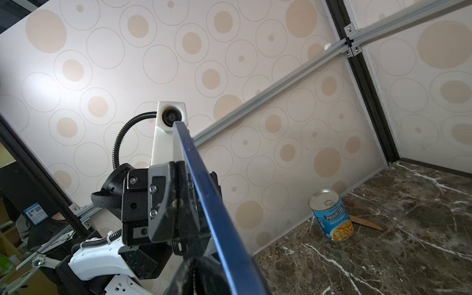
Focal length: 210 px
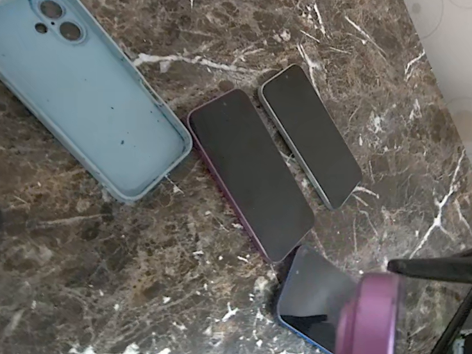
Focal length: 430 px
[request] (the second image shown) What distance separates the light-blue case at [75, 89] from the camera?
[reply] 349 mm
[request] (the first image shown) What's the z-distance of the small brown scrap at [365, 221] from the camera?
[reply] 607 mm
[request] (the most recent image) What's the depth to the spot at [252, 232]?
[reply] 392 mm
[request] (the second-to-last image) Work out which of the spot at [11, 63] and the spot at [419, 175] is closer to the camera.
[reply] The spot at [11, 63]
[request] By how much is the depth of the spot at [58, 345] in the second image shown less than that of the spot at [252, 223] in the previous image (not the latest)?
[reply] 445 mm
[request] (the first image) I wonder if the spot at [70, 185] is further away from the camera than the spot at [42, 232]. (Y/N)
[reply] N
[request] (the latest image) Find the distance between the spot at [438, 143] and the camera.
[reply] 608 mm
